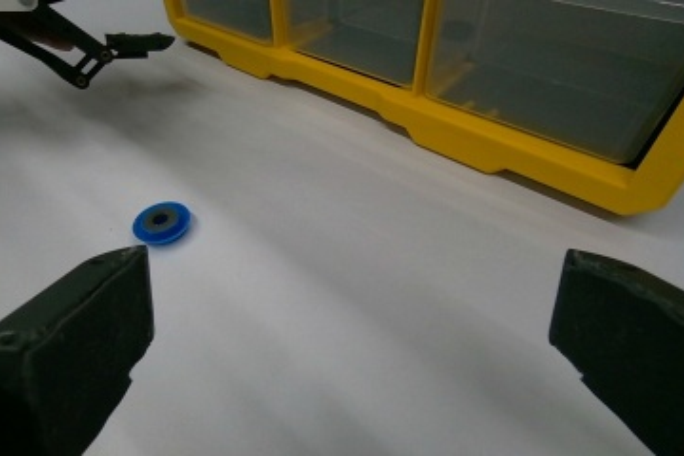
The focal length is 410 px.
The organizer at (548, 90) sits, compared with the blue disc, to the right in the photo.
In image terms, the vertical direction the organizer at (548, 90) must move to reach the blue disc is down.
